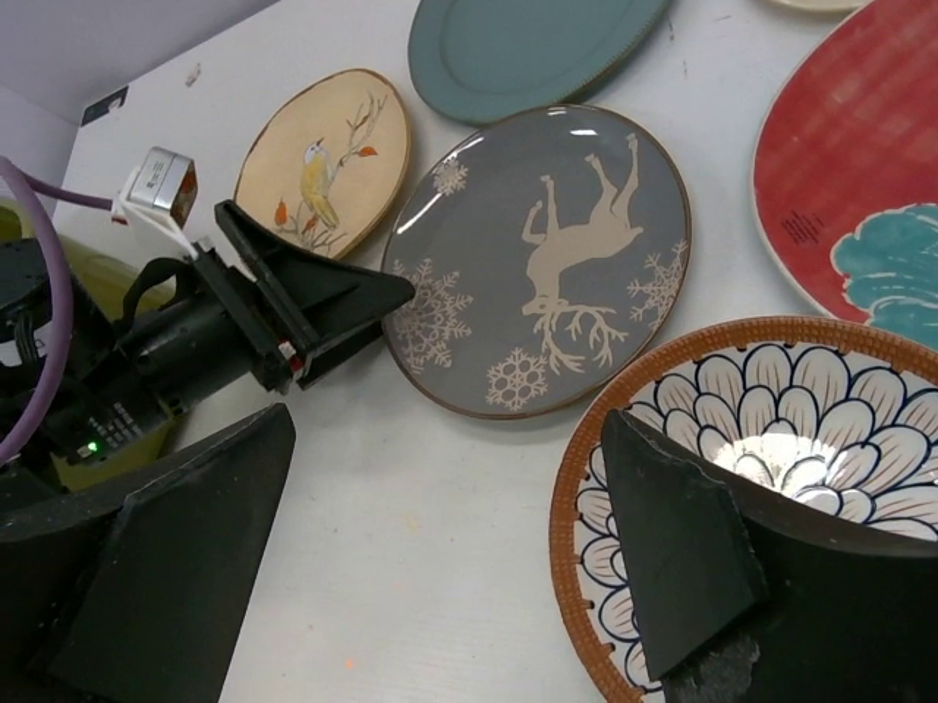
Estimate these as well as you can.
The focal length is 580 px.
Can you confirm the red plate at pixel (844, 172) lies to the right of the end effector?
yep
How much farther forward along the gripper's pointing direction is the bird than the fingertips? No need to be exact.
371 mm
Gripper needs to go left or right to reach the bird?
left
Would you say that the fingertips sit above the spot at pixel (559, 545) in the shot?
yep
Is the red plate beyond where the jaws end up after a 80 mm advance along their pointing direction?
yep
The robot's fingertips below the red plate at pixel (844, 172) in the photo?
yep
